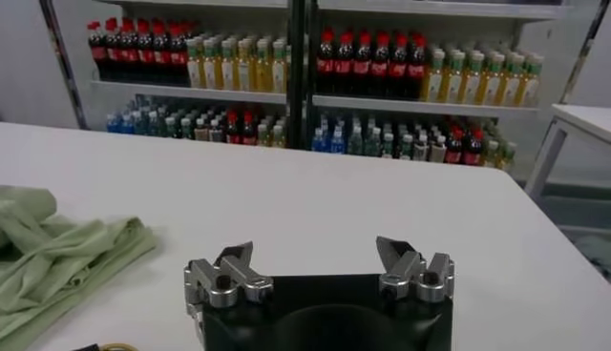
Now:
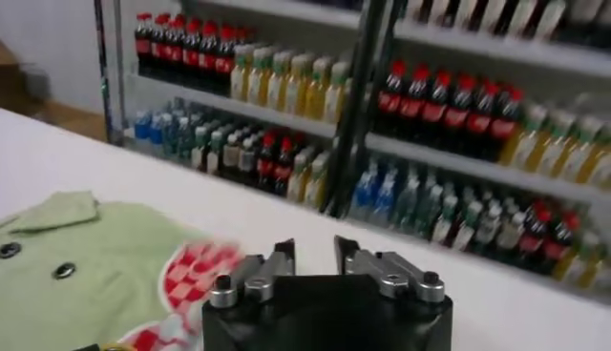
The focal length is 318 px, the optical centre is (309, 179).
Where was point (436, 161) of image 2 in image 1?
[372, 107]
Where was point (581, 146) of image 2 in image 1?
[474, 74]
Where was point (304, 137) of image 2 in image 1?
[261, 109]
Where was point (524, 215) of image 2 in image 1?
[445, 136]
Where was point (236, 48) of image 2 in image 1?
[186, 41]
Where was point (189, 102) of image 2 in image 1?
[151, 98]
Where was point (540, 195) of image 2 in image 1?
[456, 118]
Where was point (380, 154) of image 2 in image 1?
[326, 110]
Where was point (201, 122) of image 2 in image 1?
[168, 113]
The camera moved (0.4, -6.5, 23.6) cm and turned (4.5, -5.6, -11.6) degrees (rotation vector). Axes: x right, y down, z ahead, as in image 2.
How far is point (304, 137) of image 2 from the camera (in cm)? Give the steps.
Match in image 1: (261, 109)
Lens distortion: small
Without the rotation = (261, 109) rotated by (-4.5, 5.6, 11.6) degrees = (305, 130)
Shift in y = 130 − 137 = -7 px, too small to triangulate
Depth ≈ 134.2 cm
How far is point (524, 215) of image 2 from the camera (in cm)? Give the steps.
Match in image 1: (445, 136)
Lens distortion: small
Without the rotation = (445, 136) rotated by (-4.5, 5.6, 11.6) degrees = (486, 192)
Shift in x = 486 − 524 = -38 px
Pixels from centre = 486 − 309 = 177 px
Depth = (focal length × move right − pixels from centre × move ahead) / shift = (318 × 0.4 − 177 × 23.6) / (-38) = (127.2 − 4177.2) / (-38) = -4050 / (-38) = 106.6 cm
